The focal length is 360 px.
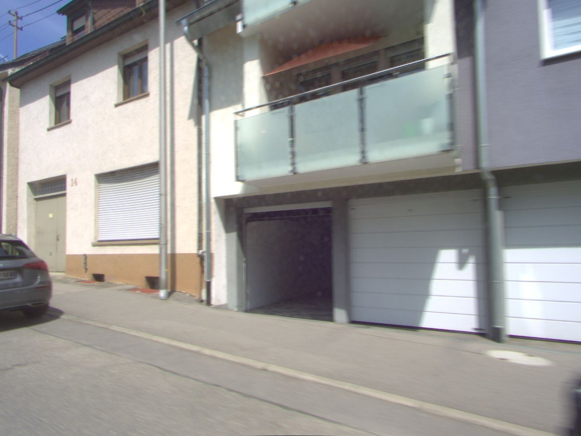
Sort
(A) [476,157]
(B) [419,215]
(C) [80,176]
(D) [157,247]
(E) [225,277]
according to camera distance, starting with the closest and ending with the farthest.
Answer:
(A) [476,157] < (B) [419,215] < (E) [225,277] < (D) [157,247] < (C) [80,176]

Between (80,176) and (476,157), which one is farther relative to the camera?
(80,176)

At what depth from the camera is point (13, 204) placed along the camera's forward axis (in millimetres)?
13068

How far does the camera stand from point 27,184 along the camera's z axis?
12.1 m

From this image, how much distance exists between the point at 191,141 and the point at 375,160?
186 inches

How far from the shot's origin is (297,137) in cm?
594

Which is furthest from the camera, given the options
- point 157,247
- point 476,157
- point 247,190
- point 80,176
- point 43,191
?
point 43,191

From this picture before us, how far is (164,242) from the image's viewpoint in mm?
7528

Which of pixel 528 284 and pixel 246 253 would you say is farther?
pixel 246 253

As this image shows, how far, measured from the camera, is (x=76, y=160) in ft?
34.9

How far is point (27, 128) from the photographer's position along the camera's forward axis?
12.3m

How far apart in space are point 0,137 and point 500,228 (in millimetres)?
16441

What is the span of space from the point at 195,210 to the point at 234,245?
46.8 inches

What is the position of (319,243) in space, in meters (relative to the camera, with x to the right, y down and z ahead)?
(0.95, 0.79, 11.67)

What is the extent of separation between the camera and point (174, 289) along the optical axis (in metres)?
8.19

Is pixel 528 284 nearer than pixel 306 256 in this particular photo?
Yes

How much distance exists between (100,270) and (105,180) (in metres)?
2.43

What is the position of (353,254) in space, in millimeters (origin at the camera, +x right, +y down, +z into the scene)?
(1198, 661, 6749)

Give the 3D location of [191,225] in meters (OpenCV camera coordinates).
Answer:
(-2.26, 0.17, 8.08)

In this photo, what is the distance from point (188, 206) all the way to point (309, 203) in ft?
9.40

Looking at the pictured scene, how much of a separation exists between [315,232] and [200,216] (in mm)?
4645

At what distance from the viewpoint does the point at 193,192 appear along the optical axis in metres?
8.11

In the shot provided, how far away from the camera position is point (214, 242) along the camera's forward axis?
25.2ft
